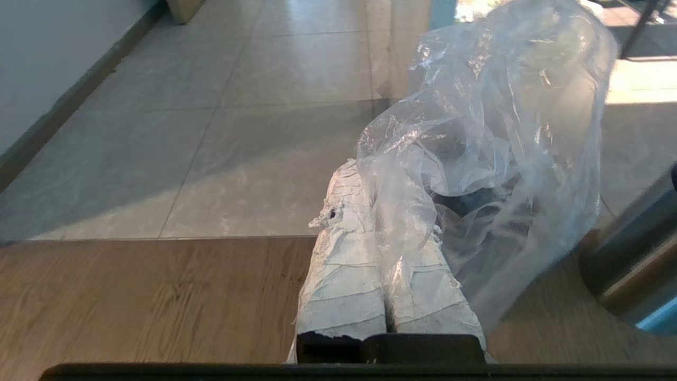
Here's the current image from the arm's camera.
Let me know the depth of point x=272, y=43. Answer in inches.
65.2 in
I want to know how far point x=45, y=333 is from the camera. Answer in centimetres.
76.7 cm
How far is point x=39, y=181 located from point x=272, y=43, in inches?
42.9 in
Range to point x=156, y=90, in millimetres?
1439 mm
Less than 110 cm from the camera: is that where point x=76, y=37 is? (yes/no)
No
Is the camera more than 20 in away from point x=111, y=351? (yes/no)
Yes
